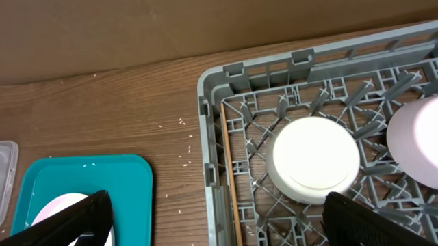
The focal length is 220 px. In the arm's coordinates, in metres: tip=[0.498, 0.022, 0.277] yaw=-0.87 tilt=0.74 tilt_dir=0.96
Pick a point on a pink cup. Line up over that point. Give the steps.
Pink cup: at (417, 140)
Spot straight below the gripper: (256, 191)
Gap right in the picture ≈ 0.186 m
Gap up in the picture ≈ 0.058 m
Picture right, in the arm's axes = (cos(yaw), sin(yaw)) = (cos(-0.87), sin(-0.87)) = (0.645, -0.764)
Picture up, in the arm's axes = (-sin(yaw), cos(yaw)) = (0.764, 0.645)
Move = gap right × picture right + gap up × picture up = 0.186 × (0.645, -0.764) + 0.058 × (0.764, 0.645) = (0.164, -0.105) m
Goal = tip + move = (0.498, 0.022) + (0.164, -0.105) = (0.662, -0.083) m
Length of the move = √(0.164² + (-0.105)²) = 0.195 m
Lined up before moving (within 0.02 m)? 0.195 ≥ 0.02, so no
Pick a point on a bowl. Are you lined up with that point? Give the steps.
Bowl: at (316, 159)
Spot straight below the gripper: (256, 191)
Gap right in the picture ≈ 0.077 m
Gap up in the picture ≈ 0.038 m
Picture right, in the arm's axes = (cos(yaw), sin(yaw)) = (cos(-0.87), sin(-0.87)) = (0.645, -0.764)
Picture up, in the arm's axes = (-sin(yaw), cos(yaw)) = (0.764, 0.645)
Move = gap right × picture right + gap up × picture up = 0.077 × (0.645, -0.764) + 0.038 × (0.764, 0.645) = (0.079, -0.034) m
Goal = tip + move = (0.498, 0.022) + (0.079, -0.034) = (0.577, -0.012) m
Length of the move = √(0.079² + (-0.034)²) = 0.086 m
Lined up (within 0.02 m)? 0.086 ≥ 0.02, so no
